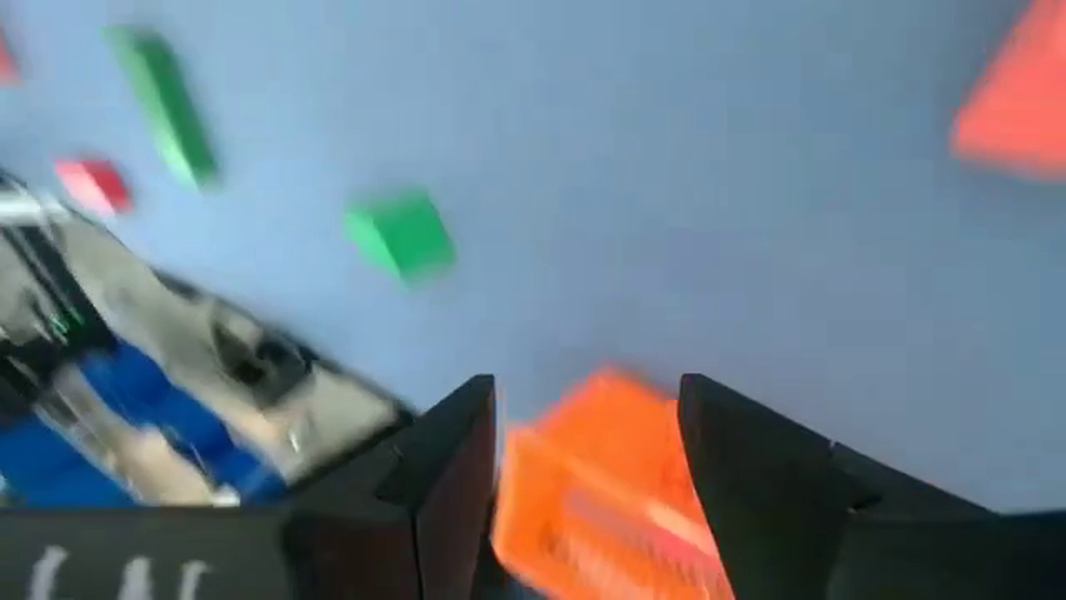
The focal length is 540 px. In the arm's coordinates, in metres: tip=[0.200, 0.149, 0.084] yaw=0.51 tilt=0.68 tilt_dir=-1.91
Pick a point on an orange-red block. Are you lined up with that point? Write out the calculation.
Orange-red block: at (1008, 134)
Going straight down, the gripper lands at: (720, 192)
Offset right in the image ≈ 0.054 m
Offset up in the image ≈ 0.036 m
Image right, in the arm's axes = (cos(yaw), sin(yaw)) = (cos(0.51), sin(0.51)) = (0.873, 0.488)
Image up, in the arm's axes = (-sin(yaw), cos(yaw)) = (-0.488, 0.873)
Move = offset right * image right + offset up * image up = 0.054 * (0.873, 0.488) + 0.036 * (-0.488, 0.873) = (0.030, 0.058) m
Goal = tip + move = (0.200, 0.149) + (0.030, 0.058) = (0.230, 0.207) m
Length of the move = sqrt(0.030^2 + 0.058^2) = 0.065 m
Lined up (within 0.02 m)? 0.065 >= 0.02, so no
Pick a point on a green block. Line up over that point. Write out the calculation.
Green block: at (145, 57)
Going straight down, the gripper lands at: (720, 192)
Offset right in the image ≈ -0.279 m
Offset up in the image ≈ -0.010 m (measured parallel to the ground, though from here the point appears above the landing spot)
Image right, in the arm's axes = (cos(yaw), sin(yaw)) = (cos(0.51), sin(0.51)) = (0.873, 0.488)
Image up, in the arm's axes = (-sin(yaw), cos(yaw)) = (-0.488, 0.873)
Move = offset right * image right + offset up * image up = -0.279 * (0.873, 0.488) + (-0.010) * (-0.488, 0.873) = (-0.239, -0.145) m
Goal = tip + move = (0.200, 0.149) + (-0.239, -0.145) = (-0.039, 0.004) m
Length of the move = sqrt((-0.239)^2 + (-0.145)^2) = 0.280 m
Lined up before moving (within 0.02 m)? 0.280 >= 0.02, so no
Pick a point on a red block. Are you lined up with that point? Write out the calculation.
Red block: at (90, 177)
Going straight down, the gripper lands at: (720, 192)
Offset right in the image ≈ -0.428 m
Offset up in the image ≈ -0.120 m (measured parallel to the ground, though from here the point appears above the landing spot)
Image right, in the arm's axes = (cos(yaw), sin(yaw)) = (cos(0.51), sin(0.51)) = (0.873, 0.488)
Image up, in the arm's axes = (-sin(yaw), cos(yaw)) = (-0.488, 0.873)
Move = offset right * image right + offset up * image up = -0.428 * (0.873, 0.488) + (-0.120) * (-0.488, 0.873) = (-0.315, -0.314) m
Goal = tip + move = (0.200, 0.149) + (-0.315, -0.314) = (-0.115, -0.165) m
Length of the move = sqrt((-0.315)^2 + (-0.314)^2) = 0.445 m
Lined up (within 0.02 m)? 0.445 >= 0.02, so no
